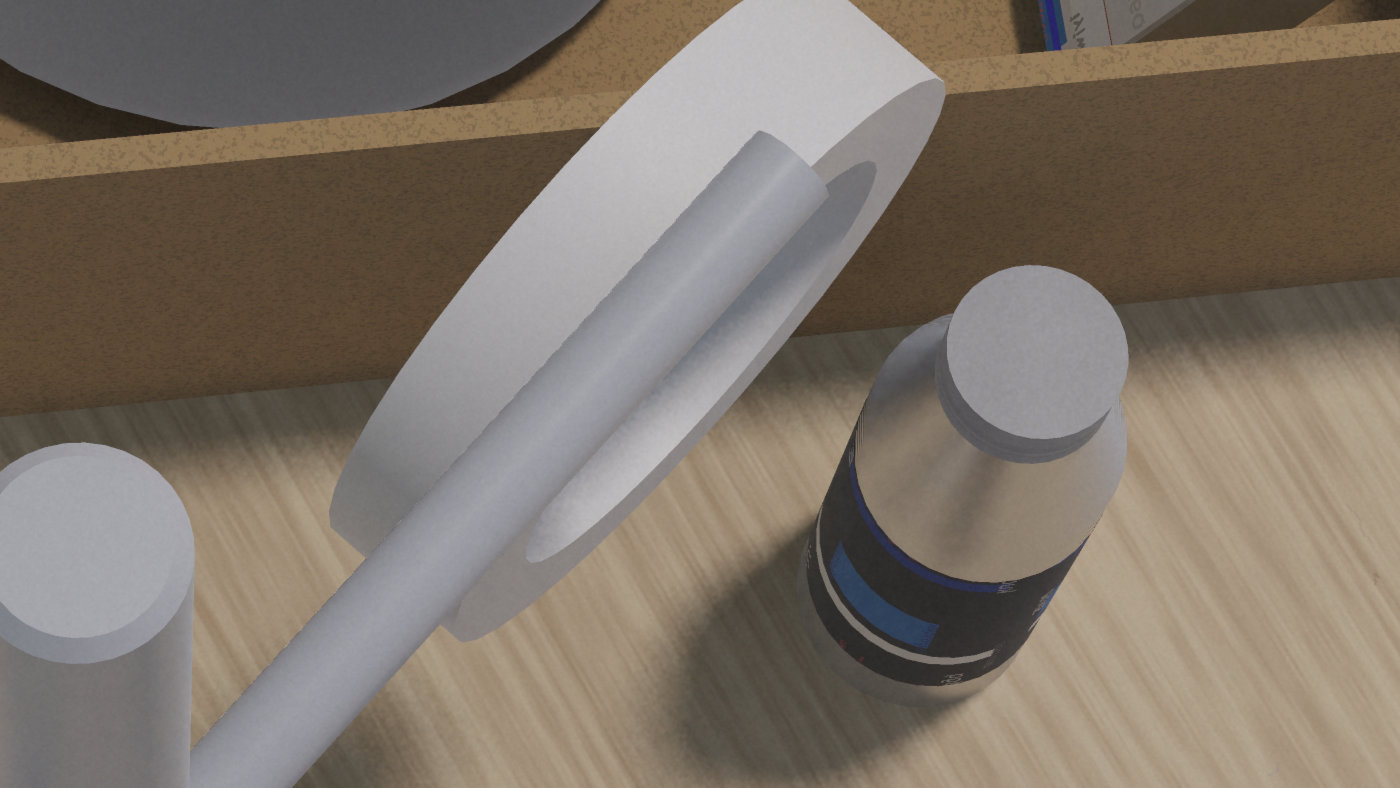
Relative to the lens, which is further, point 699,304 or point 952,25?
point 952,25

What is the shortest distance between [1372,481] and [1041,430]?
0.550 ft

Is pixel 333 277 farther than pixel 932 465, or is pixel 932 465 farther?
pixel 333 277

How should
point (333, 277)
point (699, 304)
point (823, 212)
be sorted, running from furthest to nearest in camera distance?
point (333, 277), point (823, 212), point (699, 304)

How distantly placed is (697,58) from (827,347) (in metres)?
0.279

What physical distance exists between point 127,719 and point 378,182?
34.7cm

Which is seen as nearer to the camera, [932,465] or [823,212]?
[823,212]

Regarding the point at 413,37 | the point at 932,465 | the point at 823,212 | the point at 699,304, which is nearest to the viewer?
the point at 699,304

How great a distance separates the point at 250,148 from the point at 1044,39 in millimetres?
209

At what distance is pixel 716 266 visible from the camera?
2.106 feet

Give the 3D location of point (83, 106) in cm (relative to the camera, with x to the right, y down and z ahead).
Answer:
(-11.8, -5.5, 94.1)

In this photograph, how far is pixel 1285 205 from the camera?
35.89 inches

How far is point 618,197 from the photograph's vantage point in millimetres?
659

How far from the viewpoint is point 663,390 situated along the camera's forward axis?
746 millimetres

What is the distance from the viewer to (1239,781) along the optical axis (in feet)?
3.033

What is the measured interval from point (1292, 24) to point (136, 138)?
237mm

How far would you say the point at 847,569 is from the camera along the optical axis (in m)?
0.878

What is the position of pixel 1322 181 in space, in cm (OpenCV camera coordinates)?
(11.4, -3.9, 90.2)

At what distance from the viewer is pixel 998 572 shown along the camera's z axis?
0.840 metres

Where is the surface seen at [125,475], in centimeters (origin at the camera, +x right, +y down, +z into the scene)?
(-5.5, 0.8, 47.4)

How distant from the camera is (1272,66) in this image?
84.2 centimetres

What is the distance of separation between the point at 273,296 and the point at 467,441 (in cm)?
22.1

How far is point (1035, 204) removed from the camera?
89.1 cm
